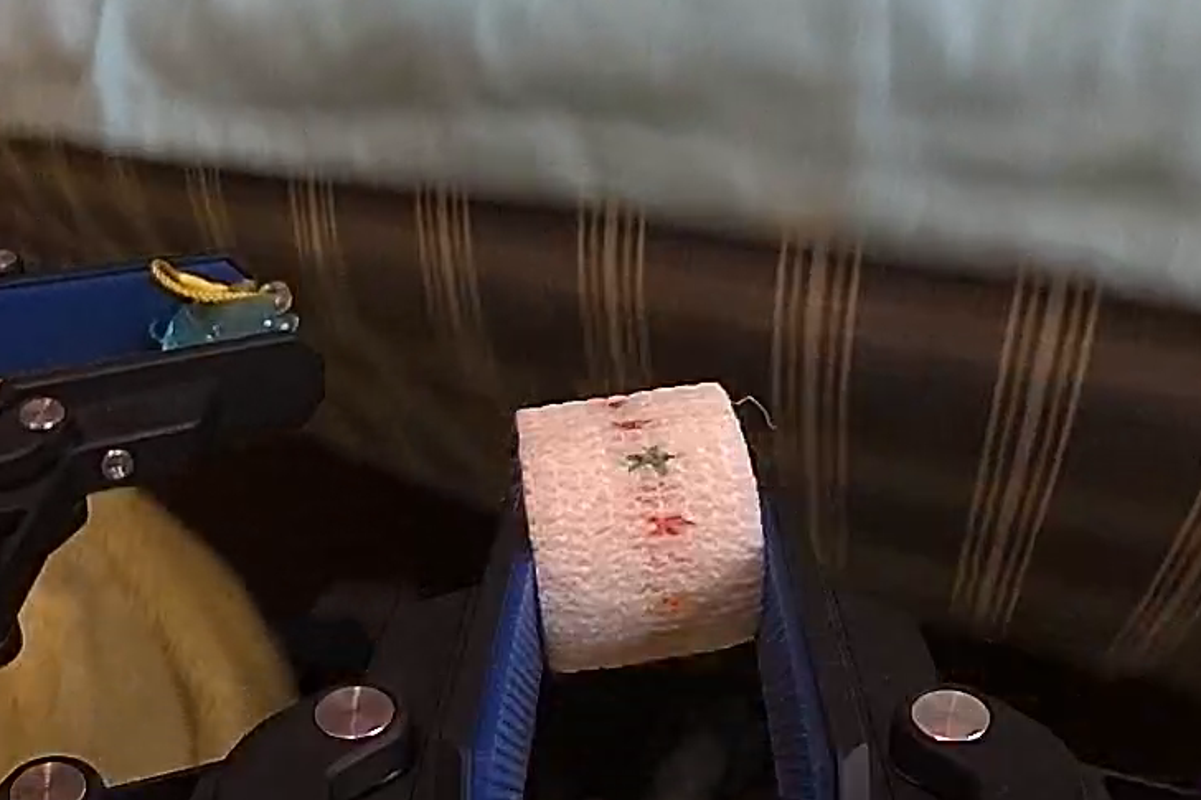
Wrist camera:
- is the small white roll over 50 mm wide
- no
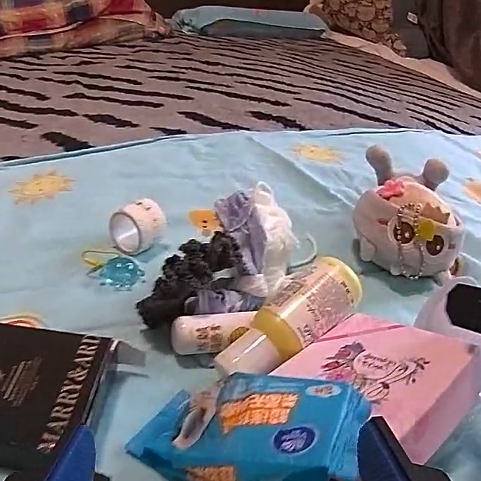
- is the white cup at <135, 226> over 90 mm wide
- no
